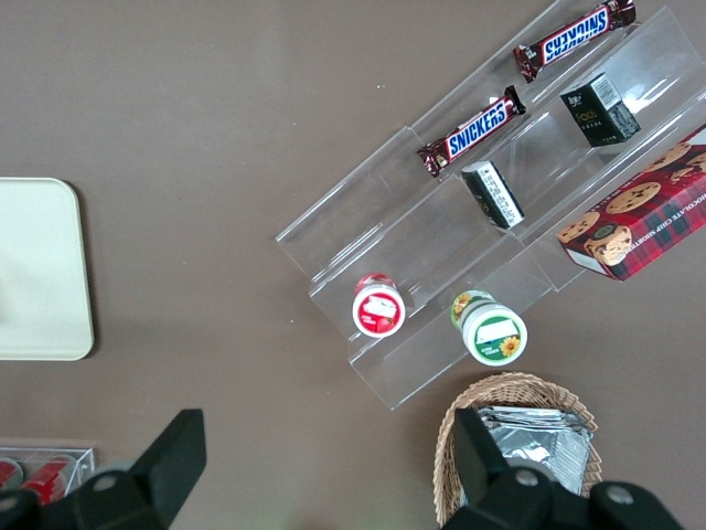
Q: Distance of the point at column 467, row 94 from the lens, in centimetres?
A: 56.0 centimetres.
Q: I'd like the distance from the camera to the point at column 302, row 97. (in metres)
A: 0.560 metres.
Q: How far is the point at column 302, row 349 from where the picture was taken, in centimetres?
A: 62.8 centimetres.
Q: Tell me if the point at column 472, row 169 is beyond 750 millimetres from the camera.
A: No.
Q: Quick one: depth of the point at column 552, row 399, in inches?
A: 24.0 inches.
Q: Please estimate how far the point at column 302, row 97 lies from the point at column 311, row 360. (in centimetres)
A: 35.9 centimetres.
